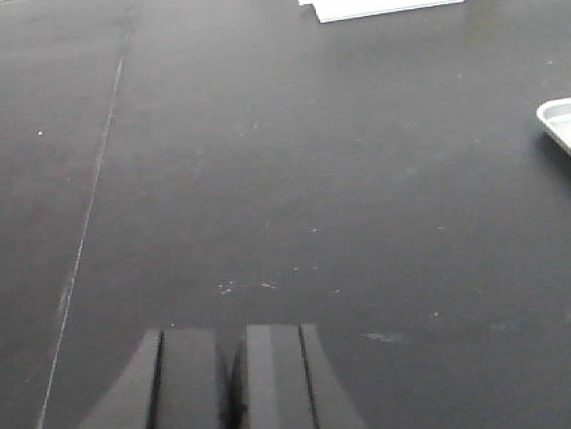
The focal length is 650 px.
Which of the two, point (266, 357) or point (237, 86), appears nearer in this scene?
point (266, 357)

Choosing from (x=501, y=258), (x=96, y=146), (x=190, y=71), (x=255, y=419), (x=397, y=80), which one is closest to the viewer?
(x=255, y=419)

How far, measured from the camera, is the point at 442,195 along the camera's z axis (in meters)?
0.37

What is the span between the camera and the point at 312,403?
92mm

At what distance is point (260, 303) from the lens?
312 mm

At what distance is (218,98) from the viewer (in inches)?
19.18

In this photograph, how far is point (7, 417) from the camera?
0.880ft

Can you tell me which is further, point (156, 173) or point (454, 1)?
point (454, 1)

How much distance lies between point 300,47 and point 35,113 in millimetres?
223

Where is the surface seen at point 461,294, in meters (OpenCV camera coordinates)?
(0.080, 0.036, 0.307)

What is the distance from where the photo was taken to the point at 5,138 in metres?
0.47

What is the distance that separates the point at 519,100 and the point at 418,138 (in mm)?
79

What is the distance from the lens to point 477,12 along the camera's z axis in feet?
1.86

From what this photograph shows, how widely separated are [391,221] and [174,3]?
424 mm

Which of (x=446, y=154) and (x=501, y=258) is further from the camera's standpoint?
(x=446, y=154)

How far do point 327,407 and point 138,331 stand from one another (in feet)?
0.74

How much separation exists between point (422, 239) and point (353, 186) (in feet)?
0.20

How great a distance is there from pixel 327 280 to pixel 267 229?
53mm

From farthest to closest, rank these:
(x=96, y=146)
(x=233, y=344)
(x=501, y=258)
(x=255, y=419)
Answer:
(x=96, y=146)
(x=501, y=258)
(x=233, y=344)
(x=255, y=419)

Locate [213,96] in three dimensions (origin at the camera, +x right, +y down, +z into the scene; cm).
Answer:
(-5.5, -9.0, 49.2)

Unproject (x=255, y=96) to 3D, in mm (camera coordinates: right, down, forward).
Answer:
(-22, -88, 485)

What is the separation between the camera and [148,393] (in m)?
0.09

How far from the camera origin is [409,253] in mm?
332
